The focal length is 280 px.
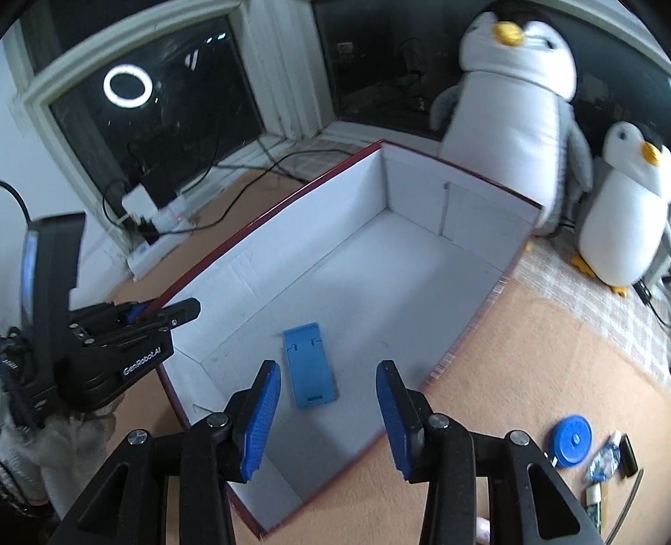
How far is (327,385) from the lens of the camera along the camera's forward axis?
0.744ft

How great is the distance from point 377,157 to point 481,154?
0.120m

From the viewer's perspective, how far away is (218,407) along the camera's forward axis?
0.664 feet

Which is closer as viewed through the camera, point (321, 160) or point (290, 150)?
point (321, 160)

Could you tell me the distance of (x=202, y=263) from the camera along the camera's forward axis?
212 millimetres

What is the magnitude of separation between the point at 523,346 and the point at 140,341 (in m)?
0.318

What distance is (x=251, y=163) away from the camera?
0.519 metres

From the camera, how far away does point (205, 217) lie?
43.5 cm

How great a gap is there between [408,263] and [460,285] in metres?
0.062

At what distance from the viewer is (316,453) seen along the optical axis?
7.61 inches

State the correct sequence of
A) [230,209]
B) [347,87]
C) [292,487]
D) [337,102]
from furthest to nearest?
1. [337,102]
2. [347,87]
3. [230,209]
4. [292,487]

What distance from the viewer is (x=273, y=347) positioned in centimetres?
26.2

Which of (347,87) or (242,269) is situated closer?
(242,269)

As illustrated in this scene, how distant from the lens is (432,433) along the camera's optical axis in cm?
6.7

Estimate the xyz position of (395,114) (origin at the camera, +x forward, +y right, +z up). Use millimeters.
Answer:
(485, 120, 318)

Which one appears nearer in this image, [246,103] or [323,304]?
[323,304]

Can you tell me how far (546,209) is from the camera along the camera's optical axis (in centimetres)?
25.0

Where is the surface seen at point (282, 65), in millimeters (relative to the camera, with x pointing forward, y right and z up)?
(432, -100, 414)

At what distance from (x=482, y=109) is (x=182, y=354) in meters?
0.398

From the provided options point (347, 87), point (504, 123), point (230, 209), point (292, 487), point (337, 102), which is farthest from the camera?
point (337, 102)

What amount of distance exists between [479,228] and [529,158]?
0.327 feet

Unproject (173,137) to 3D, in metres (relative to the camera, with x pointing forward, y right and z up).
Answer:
(0.405, -0.294, 0.258)

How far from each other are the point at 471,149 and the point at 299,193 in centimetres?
20.2
